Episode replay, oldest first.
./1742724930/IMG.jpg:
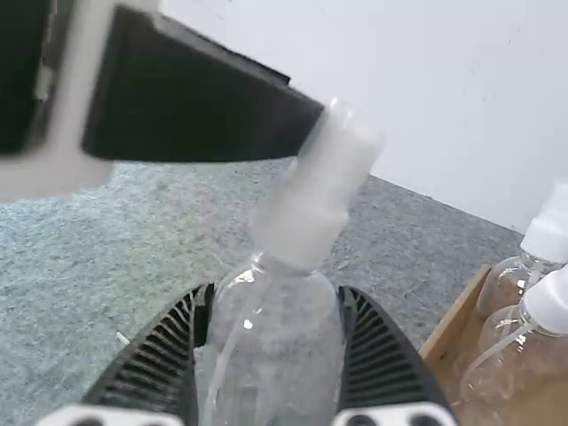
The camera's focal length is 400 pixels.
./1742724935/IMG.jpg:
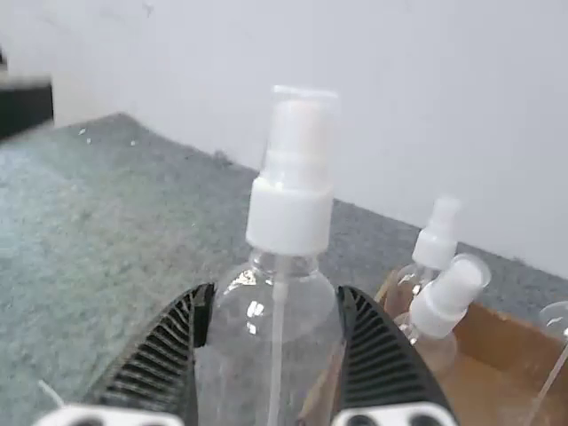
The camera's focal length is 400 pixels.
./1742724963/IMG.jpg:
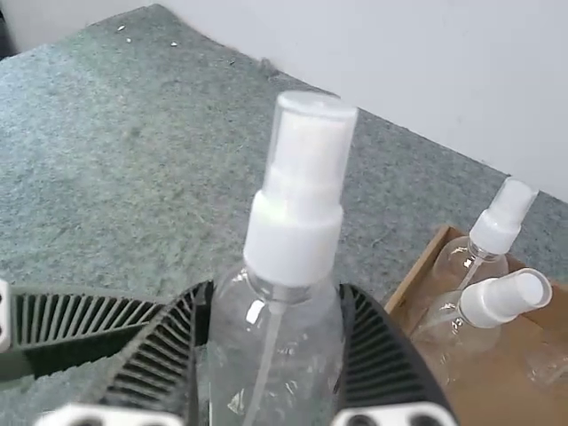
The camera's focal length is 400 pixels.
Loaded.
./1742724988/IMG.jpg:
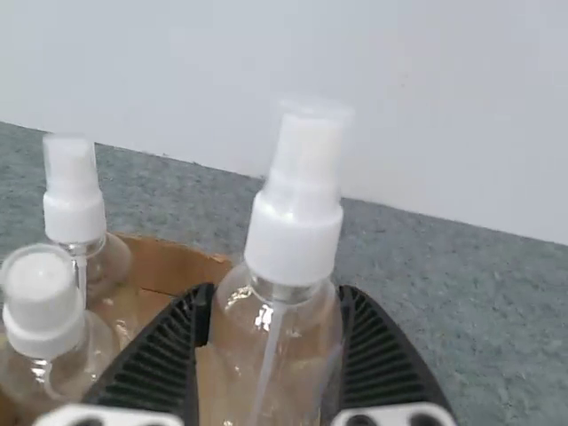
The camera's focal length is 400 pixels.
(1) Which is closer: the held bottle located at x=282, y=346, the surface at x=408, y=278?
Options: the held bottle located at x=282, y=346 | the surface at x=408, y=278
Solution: the held bottle located at x=282, y=346
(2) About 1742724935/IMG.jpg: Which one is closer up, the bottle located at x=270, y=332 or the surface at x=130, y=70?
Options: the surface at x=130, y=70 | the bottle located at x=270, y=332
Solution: the bottle located at x=270, y=332
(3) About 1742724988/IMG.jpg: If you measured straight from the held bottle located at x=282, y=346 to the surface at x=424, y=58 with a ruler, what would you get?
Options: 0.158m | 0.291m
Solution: 0.291m
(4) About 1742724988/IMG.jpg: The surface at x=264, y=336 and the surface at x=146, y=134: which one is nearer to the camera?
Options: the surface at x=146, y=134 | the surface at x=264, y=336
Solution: the surface at x=264, y=336
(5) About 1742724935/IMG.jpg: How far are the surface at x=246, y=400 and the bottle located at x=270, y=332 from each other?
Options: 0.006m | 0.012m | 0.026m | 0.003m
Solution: 0.026m
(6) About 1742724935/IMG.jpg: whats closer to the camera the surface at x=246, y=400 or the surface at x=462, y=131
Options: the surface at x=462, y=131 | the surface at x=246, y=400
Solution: the surface at x=246, y=400
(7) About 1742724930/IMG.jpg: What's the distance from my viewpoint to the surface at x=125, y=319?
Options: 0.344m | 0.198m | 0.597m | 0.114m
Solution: 0.344m
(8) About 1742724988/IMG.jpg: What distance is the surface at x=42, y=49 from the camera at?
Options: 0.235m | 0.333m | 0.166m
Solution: 0.333m
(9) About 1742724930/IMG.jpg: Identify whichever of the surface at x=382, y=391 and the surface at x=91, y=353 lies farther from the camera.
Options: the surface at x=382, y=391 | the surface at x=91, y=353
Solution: the surface at x=91, y=353
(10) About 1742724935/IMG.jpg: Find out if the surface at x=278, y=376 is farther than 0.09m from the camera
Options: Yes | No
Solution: Yes
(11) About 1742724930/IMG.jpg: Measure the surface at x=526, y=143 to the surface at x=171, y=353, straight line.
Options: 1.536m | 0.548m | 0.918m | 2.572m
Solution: 0.548m
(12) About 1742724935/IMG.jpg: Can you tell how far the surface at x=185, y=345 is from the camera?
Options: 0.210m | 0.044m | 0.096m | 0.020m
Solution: 0.096m
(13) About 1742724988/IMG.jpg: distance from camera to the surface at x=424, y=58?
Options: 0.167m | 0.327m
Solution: 0.327m
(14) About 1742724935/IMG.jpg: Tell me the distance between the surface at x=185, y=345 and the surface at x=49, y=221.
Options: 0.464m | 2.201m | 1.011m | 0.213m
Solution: 0.464m
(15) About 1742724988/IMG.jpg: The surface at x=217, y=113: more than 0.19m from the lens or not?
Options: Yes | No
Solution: Yes
